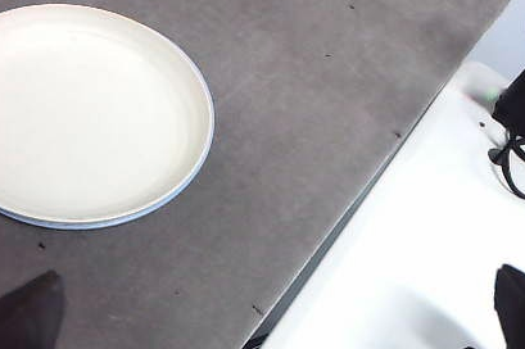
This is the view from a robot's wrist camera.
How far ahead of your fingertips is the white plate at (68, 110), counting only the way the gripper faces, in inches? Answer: approximately 13.5 in
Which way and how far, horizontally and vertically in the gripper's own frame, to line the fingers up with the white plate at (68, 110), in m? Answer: 0.171 m to the left / 0.067 m down
